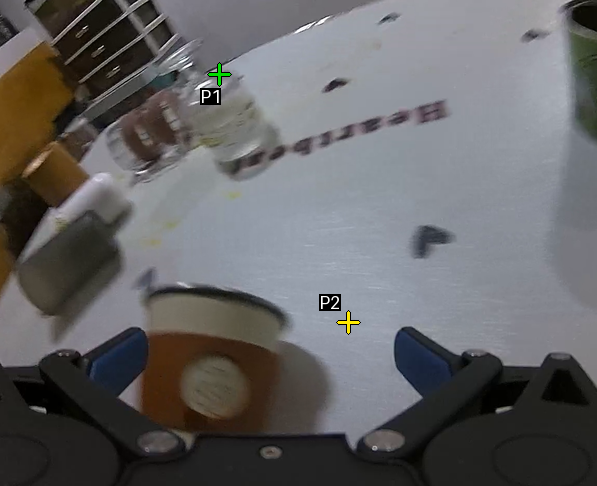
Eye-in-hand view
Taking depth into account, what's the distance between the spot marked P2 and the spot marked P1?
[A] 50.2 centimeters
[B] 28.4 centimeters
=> B
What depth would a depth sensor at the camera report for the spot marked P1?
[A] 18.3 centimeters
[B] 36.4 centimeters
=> B
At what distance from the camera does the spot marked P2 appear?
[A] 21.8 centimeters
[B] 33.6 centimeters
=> A
